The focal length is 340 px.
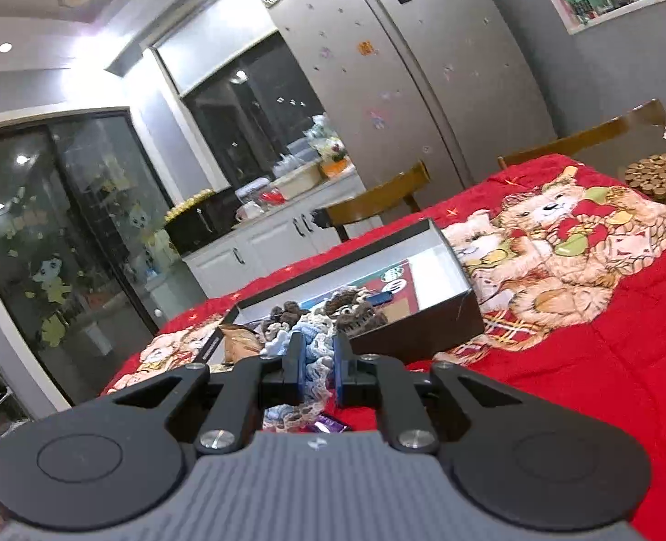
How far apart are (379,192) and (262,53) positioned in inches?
62.44

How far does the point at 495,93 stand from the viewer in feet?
3.75

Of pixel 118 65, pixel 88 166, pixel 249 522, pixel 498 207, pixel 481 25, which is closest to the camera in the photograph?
pixel 249 522

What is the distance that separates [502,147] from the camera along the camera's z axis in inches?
48.35

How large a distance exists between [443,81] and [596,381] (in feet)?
4.42

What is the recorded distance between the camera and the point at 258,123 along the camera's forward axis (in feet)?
7.16

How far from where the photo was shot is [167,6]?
163.6 cm

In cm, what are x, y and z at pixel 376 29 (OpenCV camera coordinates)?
(18.8, -97.3, 112.6)

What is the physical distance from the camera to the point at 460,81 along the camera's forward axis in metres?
1.16

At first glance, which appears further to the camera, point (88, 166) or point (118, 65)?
point (118, 65)

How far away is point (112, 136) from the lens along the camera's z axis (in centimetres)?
196.7

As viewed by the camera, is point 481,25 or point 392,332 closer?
point 392,332

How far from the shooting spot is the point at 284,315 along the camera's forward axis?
38.3 cm

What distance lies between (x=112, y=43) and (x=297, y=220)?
1980 millimetres

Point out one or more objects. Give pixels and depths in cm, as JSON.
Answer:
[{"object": "red blanket", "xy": [574, 380], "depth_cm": 15.8}]

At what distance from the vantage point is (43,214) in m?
1.34

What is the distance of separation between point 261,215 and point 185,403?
195.2 cm

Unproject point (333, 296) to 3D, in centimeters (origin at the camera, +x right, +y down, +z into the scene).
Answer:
(0.1, 3.1, 40.4)
